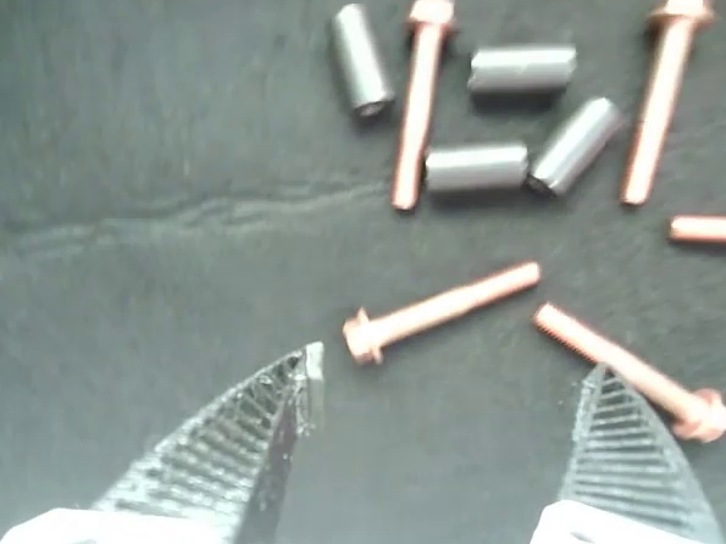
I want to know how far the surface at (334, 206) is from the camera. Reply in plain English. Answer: From where the picture was taken, the surface at (334, 206) is about 0.205m away.
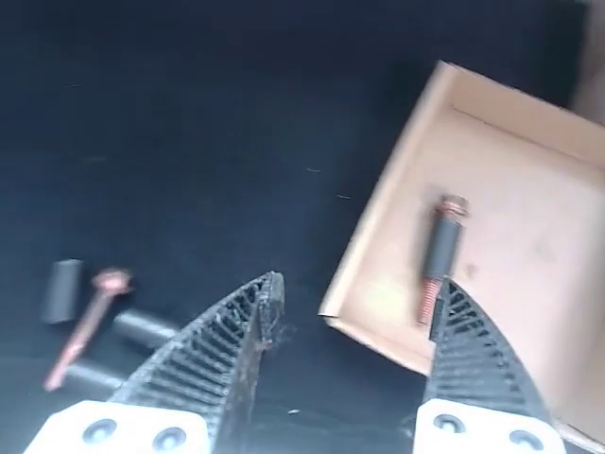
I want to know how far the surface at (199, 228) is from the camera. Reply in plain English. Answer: From where the picture was taken, the surface at (199, 228) is about 0.282m away.
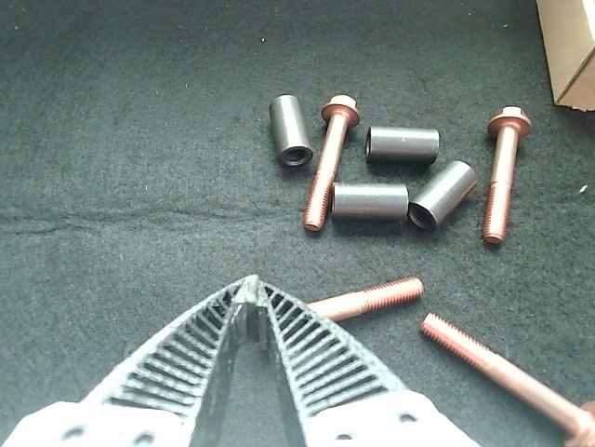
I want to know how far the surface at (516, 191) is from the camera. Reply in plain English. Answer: From where the picture was taken, the surface at (516, 191) is about 0.212m away.
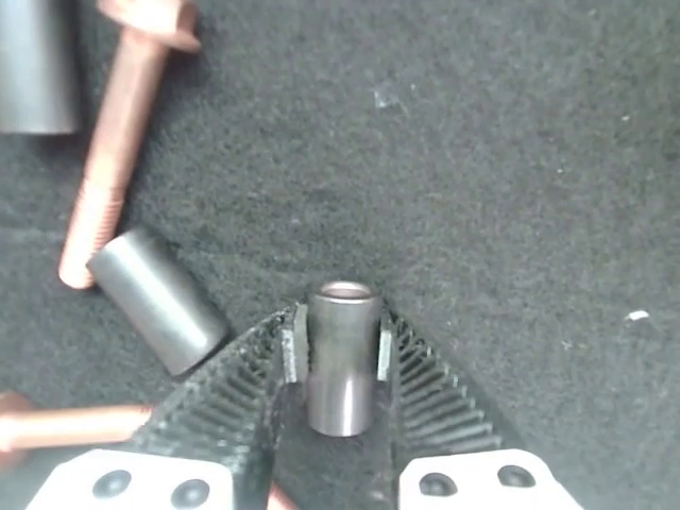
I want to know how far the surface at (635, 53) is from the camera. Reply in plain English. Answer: From where the picture was taken, the surface at (635, 53) is about 0.112m away.
